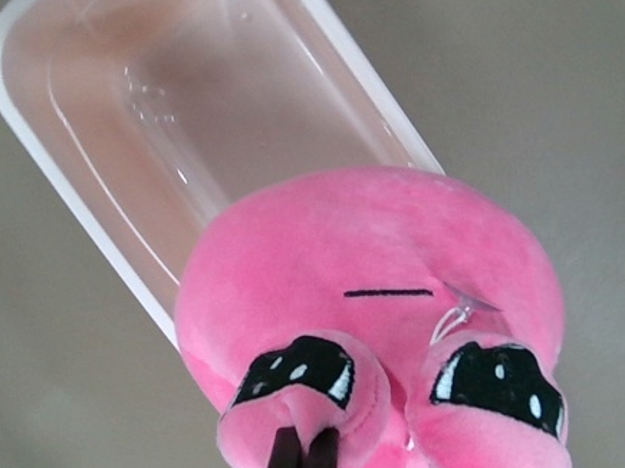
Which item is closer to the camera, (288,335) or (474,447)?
(474,447)

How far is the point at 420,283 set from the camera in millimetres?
205

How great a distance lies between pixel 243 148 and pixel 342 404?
40.9cm

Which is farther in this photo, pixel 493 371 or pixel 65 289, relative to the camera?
pixel 65 289

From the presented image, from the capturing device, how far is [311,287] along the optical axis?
209 millimetres

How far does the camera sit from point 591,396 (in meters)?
0.518

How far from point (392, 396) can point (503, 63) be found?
40.3 centimetres

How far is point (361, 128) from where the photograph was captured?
1.706 feet

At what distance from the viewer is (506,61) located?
0.491m

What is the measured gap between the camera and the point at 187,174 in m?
0.550

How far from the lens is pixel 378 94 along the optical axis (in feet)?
1.235

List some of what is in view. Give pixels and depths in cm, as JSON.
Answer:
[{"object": "toy", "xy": [377, 299], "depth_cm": 20.2}]

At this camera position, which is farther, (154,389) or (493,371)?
(154,389)

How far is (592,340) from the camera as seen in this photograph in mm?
511

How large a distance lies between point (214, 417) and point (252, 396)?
451 millimetres

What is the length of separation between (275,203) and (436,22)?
33.3 centimetres

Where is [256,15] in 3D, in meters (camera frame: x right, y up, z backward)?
(-0.050, 0.200, -0.518)

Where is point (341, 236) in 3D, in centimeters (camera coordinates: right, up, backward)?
(1.2, -0.1, -22.2)
